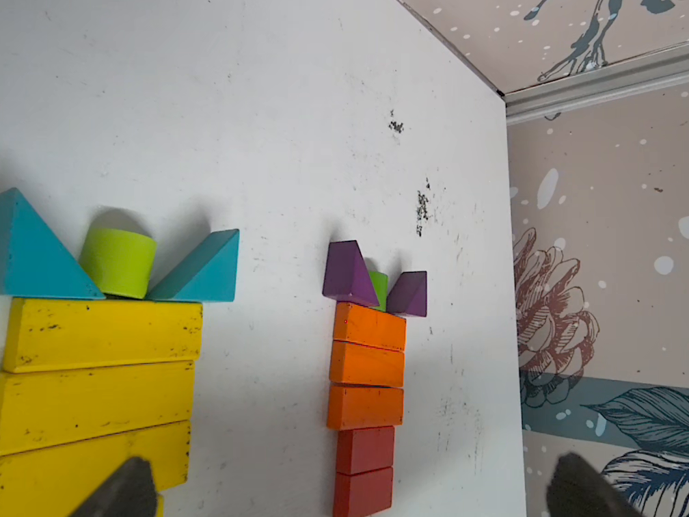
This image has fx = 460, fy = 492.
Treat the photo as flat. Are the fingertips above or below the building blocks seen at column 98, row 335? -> below
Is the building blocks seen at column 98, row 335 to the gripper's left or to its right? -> left
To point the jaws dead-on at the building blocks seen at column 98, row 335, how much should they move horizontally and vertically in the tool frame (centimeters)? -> left by 12.1 cm and down by 6.0 cm
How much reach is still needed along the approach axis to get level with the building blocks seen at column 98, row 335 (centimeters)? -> approximately 11.0 cm
